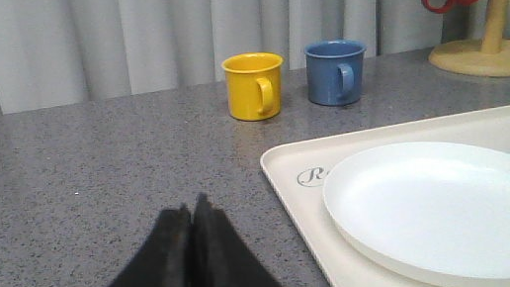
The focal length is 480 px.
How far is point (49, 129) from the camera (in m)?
0.68
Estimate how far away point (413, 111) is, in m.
0.59
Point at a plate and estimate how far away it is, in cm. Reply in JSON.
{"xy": [423, 207], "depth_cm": 40.8}
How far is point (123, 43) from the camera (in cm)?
74.4
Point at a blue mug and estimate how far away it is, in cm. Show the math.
Pixel: (333, 60)
Edge pixels: (307, 72), (361, 72)
Size in pixels = 361 − 307 = 54 px
Physical size ≈ 6.6 cm
Distance from the camera = focal length × physical size ÷ size in pixels = 480 × 6.6 ÷ 54 = 58.7 cm
